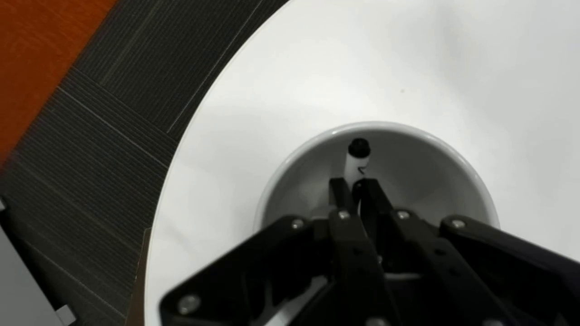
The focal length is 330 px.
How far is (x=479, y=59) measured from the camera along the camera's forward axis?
24.3 centimetres

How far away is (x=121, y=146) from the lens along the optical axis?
0.981 m

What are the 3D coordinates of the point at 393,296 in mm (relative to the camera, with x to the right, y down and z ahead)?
(26, 35, 87)

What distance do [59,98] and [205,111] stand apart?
980mm

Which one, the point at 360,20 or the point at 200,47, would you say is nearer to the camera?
the point at 360,20

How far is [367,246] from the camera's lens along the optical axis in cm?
10.1

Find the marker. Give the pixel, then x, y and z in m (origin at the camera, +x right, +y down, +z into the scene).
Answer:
[355, 168], at (0.030, 0.002, 0.160)

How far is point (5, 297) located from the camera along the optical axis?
84.2cm

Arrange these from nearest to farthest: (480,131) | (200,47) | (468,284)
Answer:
(468,284) < (480,131) < (200,47)

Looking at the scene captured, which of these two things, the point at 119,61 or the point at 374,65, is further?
the point at 119,61

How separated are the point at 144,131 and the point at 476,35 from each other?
929mm

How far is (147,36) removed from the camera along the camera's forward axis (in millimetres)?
977

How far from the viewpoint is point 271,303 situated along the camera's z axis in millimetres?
108

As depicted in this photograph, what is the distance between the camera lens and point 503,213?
0.243 metres

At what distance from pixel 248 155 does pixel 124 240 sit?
2.937 feet

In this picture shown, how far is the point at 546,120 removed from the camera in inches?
9.48

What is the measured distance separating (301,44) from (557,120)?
0.635ft

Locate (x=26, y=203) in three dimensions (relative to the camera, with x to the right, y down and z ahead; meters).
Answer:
(-0.796, 0.116, 0.994)
